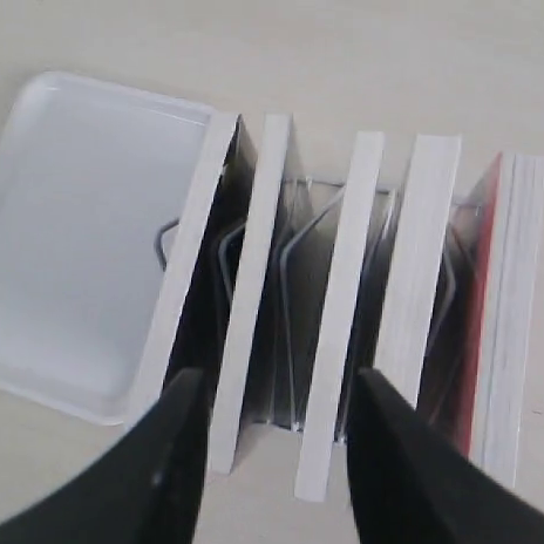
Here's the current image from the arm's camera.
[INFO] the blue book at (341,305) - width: 0.5 inches
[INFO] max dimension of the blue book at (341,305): 5.6 inches
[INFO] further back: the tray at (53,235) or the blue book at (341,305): the tray
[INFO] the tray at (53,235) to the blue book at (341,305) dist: 12.9 inches
